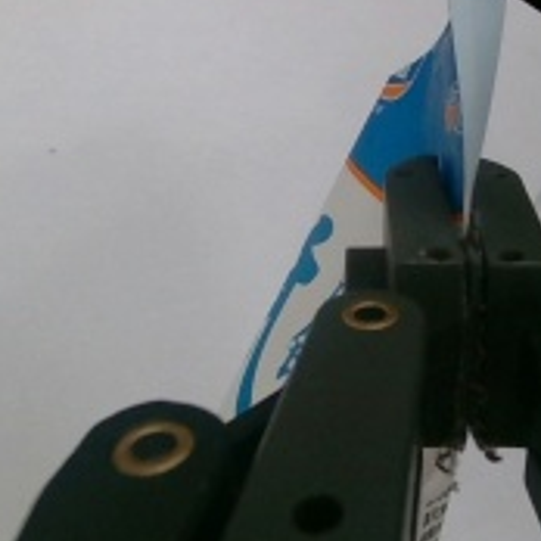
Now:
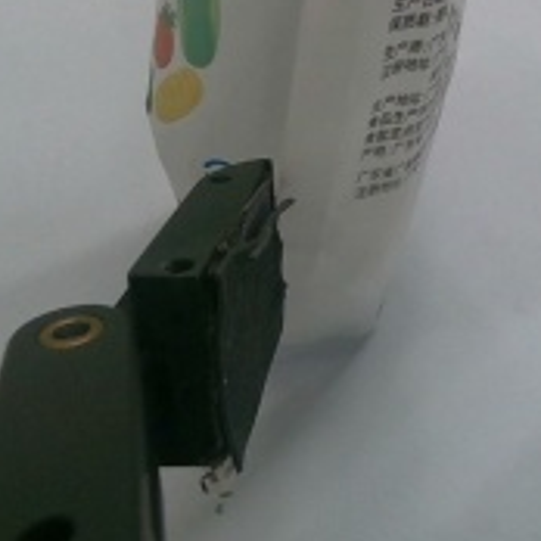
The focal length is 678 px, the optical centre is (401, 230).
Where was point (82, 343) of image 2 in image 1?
on the gripper
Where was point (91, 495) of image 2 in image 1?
on the gripper
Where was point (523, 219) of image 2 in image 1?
out of view
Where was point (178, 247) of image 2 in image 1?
on the gripper
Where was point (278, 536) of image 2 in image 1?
out of view
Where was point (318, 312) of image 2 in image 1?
out of view
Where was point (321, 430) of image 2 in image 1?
out of view
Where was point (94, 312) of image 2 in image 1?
on the gripper
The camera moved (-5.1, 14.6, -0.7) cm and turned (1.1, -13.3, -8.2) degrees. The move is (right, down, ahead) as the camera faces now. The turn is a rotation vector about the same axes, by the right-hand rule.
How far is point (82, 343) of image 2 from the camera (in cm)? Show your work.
In image 1: it moves with the camera, so can't triangulate
Depth by eye ≈ 7.1 cm
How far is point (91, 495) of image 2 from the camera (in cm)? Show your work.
In image 1: it moves with the camera, so can't triangulate
Depth by eye ≈ 5.4 cm
